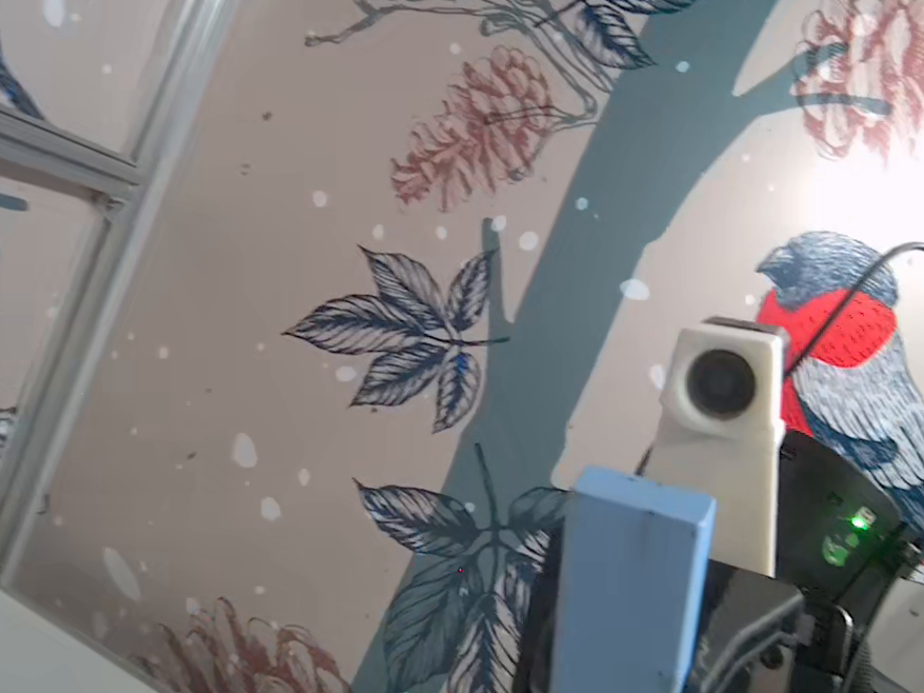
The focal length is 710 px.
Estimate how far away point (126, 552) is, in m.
0.774
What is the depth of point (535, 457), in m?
0.670
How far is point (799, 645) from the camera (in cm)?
21.3
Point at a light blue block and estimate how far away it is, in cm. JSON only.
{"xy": [637, 526], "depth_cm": 14.6}
